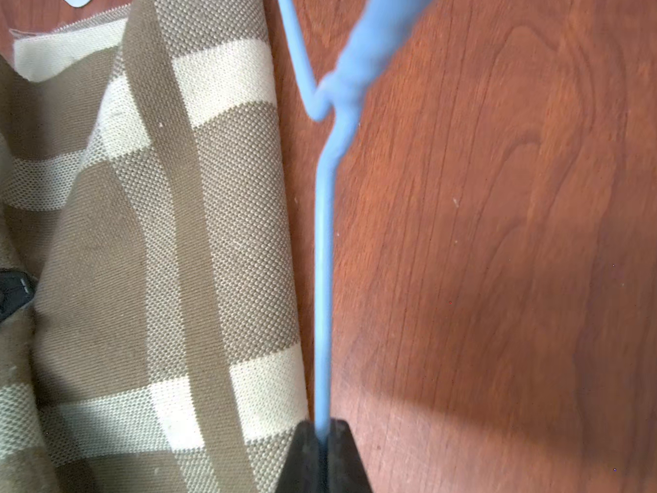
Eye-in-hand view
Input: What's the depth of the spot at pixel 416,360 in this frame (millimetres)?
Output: about 158 millimeters
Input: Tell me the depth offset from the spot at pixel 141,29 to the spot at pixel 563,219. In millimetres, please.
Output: about -31 millimeters
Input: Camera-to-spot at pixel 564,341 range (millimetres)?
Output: about 143 millimeters
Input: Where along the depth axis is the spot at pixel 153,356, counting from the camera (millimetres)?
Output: about 177 millimeters
